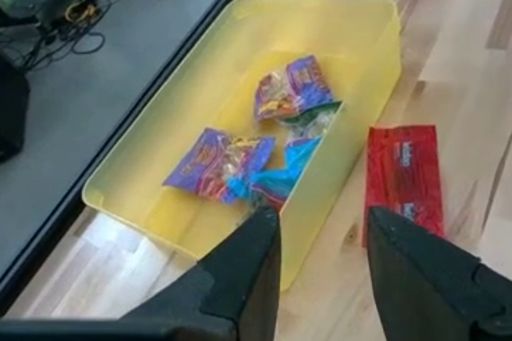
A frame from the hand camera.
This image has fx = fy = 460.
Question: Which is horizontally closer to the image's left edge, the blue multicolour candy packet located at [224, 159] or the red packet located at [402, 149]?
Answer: the blue multicolour candy packet

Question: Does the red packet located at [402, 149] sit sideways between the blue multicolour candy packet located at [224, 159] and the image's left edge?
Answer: no

